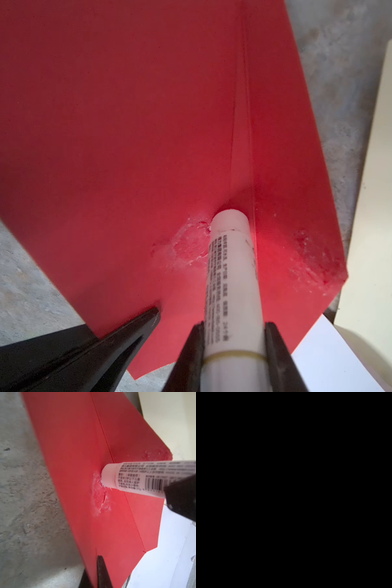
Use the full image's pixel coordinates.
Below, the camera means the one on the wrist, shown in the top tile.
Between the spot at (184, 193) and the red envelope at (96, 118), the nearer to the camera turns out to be the red envelope at (96, 118).
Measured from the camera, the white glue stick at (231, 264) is 9.8 cm away.
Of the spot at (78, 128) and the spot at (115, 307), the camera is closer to the spot at (78, 128).
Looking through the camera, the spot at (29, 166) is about 9.2 cm away.
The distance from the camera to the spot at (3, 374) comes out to 10.6 cm.
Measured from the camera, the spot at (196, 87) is 9.9 cm away.
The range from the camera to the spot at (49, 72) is 8.5 cm.
